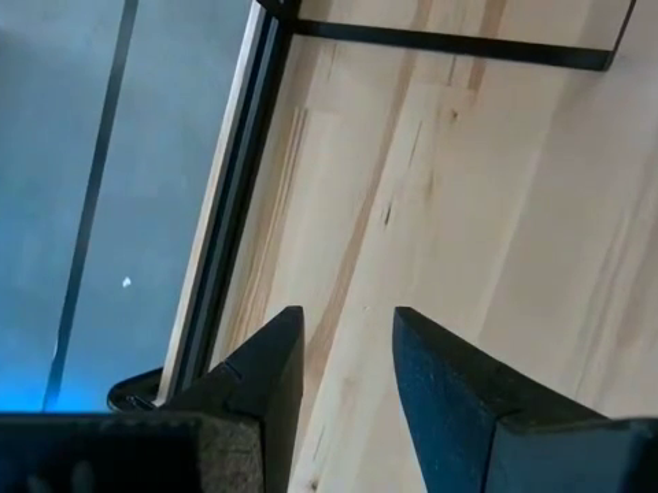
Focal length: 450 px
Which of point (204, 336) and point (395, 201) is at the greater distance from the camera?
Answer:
Point (204, 336).
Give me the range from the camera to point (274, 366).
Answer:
7.3 centimetres.
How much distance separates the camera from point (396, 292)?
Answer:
29.0 centimetres.
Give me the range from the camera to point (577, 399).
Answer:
24.6 centimetres.
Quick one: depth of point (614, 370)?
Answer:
23.9 centimetres.
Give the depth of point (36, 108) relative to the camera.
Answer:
186.9 centimetres.
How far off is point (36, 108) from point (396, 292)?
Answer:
214.8 centimetres.
